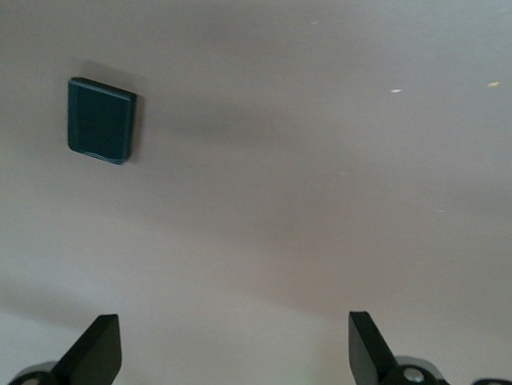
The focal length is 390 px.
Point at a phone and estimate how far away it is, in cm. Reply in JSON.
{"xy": [100, 119], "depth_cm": 42.1}
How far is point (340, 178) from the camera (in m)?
0.412
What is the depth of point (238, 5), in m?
0.359
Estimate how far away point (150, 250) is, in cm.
50.9
